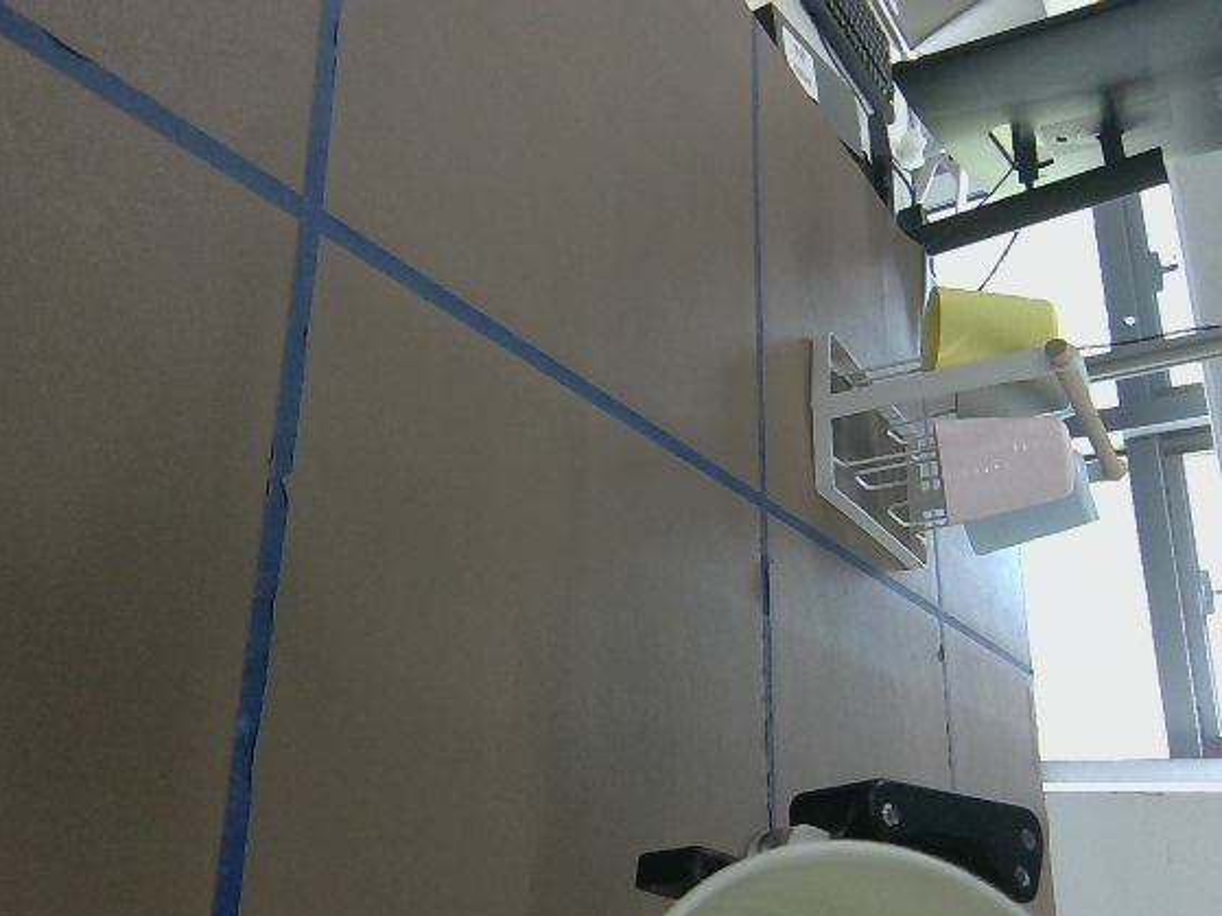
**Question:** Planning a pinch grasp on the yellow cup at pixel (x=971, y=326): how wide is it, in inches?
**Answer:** 1.8 inches

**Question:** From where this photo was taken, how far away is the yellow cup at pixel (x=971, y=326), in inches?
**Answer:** 28.5 inches

